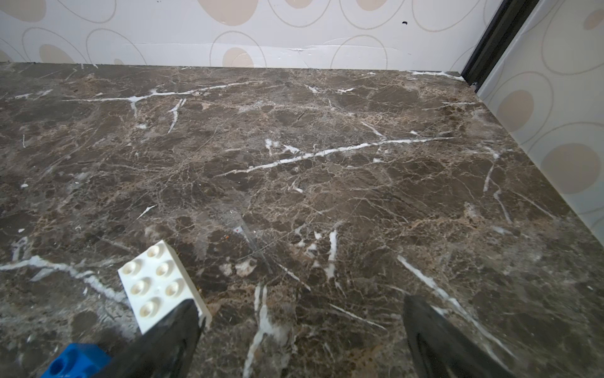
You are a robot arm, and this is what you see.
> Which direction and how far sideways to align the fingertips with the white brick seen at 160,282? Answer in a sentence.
The TCP must translate sideways to align with the white brick seen at 160,282, by 9.5 centimetres left.
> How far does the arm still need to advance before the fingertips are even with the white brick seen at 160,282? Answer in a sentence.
Counting only the direction the gripper points, the white brick seen at 160,282 is ahead of the jaw tips by 3.7 centimetres.
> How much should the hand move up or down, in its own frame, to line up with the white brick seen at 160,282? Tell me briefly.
You'd move 2.8 centimetres down.
